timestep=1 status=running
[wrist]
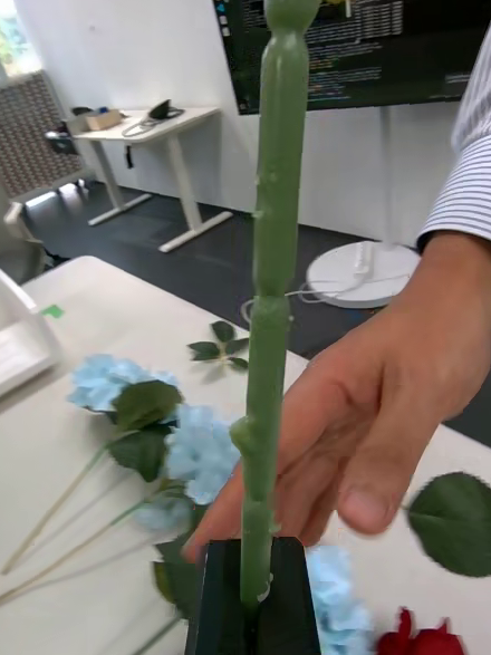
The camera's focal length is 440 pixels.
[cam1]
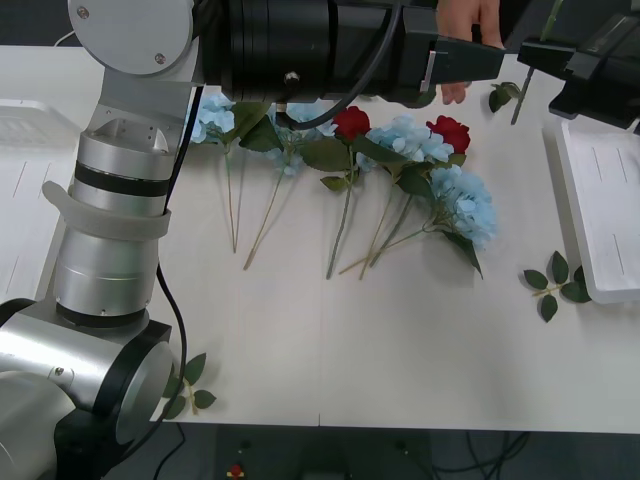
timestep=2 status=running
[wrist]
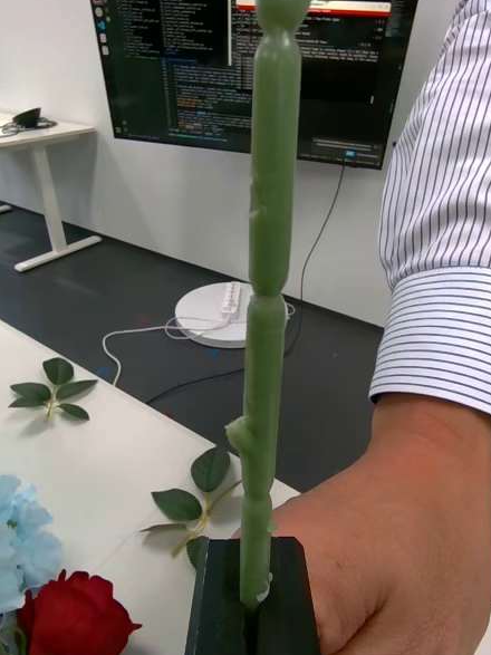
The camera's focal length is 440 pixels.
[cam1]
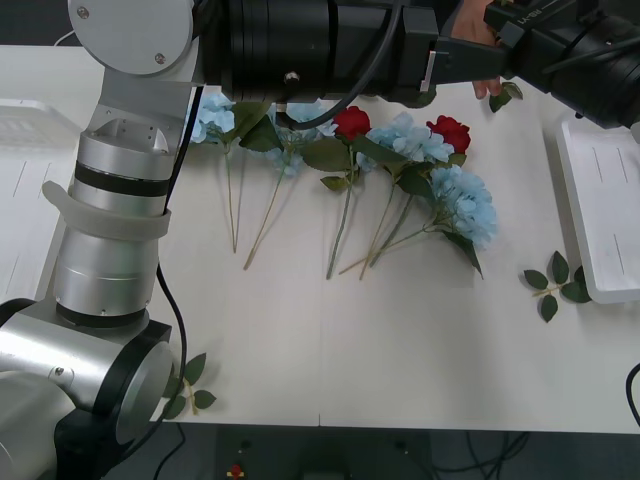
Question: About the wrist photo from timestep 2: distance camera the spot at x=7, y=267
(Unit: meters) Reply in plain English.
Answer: The photo places the spot at x=7, y=267 at a depth of 2.53m.

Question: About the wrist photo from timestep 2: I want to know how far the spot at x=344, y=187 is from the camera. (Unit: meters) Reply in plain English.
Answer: The spot at x=344, y=187 lies at roughly 1.78m from the camera.

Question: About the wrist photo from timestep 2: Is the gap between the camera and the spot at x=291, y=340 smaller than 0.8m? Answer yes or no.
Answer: no

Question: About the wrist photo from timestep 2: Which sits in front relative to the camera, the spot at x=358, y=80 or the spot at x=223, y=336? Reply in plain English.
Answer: Between the spot at x=358, y=80 and the spot at x=223, y=336, the one more in the foreground is the spot at x=358, y=80.

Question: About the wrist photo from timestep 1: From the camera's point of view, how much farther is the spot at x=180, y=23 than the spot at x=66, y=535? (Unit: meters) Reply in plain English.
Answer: Seen from the camera, the spot at x=180, y=23 lies further off than the spot at x=66, y=535 by about 1.83m.

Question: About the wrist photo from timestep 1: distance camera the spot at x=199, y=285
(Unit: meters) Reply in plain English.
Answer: The spot at x=199, y=285 lies at roughly 2.37m from the camera.

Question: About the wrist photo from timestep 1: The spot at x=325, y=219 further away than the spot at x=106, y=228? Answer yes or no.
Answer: no

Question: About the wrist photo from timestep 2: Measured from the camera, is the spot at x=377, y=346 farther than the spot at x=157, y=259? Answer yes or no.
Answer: no

